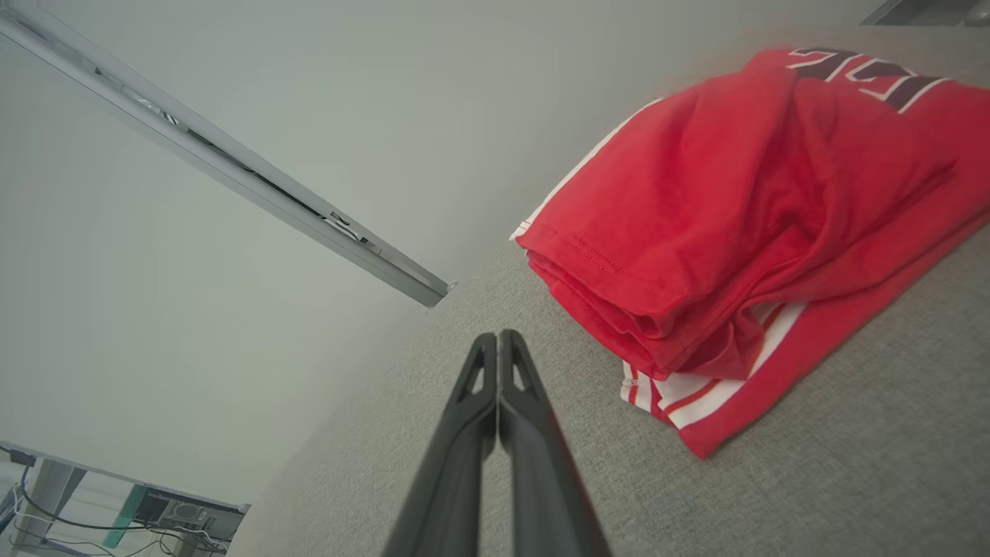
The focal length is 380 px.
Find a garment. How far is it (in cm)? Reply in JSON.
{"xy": [742, 202], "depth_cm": 14.8}
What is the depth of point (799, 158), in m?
0.15
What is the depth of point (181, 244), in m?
0.67
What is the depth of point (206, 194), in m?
0.63
